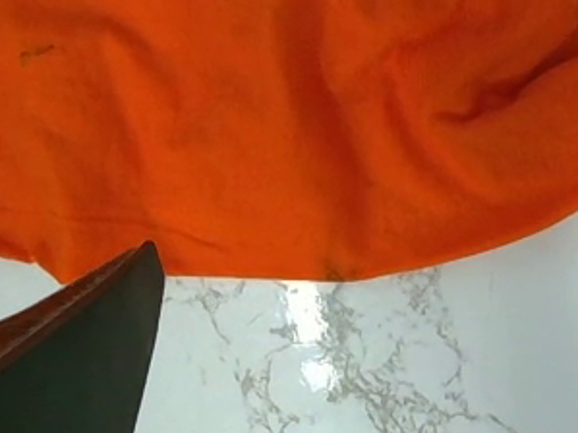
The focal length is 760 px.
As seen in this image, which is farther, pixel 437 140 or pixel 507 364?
pixel 507 364

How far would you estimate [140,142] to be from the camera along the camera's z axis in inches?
11.16

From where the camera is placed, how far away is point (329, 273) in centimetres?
28.0

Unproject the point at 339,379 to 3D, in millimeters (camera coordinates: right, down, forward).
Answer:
(20, 62, 295)

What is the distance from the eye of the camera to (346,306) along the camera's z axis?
0.936 ft

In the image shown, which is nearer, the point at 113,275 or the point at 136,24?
the point at 113,275

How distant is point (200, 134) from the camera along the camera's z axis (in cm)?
27.6

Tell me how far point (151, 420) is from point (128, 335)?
0.202 meters

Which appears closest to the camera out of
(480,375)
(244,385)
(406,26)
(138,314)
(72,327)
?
(72,327)

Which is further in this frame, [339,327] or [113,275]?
[339,327]

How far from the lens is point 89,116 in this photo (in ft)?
0.940

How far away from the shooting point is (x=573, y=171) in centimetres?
22.7

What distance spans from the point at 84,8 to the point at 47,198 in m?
0.074

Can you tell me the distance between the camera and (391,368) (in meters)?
0.287

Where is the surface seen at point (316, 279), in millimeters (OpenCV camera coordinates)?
(11, 23, 283)

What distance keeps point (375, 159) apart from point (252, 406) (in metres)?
0.116

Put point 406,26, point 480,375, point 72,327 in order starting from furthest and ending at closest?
1. point 480,375
2. point 406,26
3. point 72,327

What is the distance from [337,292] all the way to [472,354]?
0.055 m

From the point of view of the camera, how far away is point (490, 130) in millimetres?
232

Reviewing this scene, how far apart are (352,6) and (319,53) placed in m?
0.020

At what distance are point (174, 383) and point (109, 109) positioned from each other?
114mm

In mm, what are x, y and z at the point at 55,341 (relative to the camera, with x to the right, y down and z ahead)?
(-31, 17, 108)

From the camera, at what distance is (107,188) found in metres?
0.292
